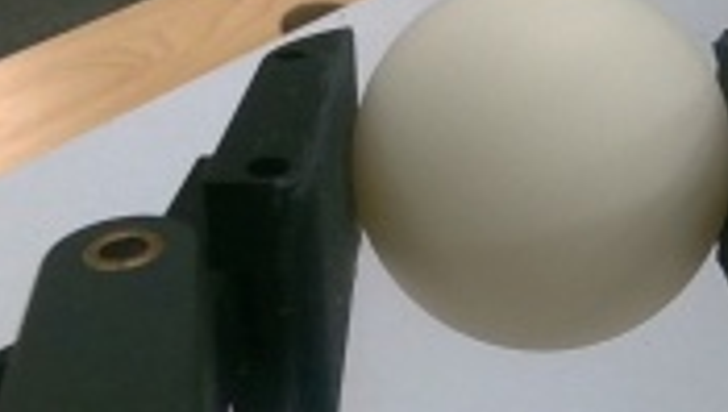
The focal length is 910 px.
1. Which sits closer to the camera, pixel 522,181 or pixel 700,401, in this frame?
pixel 522,181
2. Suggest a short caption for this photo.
Pale ball between black gripper jaws
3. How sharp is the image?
The image is rather soft and slightly blurry, with little fine detail.
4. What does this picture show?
A smooth off-white ball sits between the black jaws of a gripper, above a pale surface with a strip of light wood in the upper left.
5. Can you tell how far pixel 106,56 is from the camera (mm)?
about 506 millimeters
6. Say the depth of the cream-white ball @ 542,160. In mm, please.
about 94 millimeters
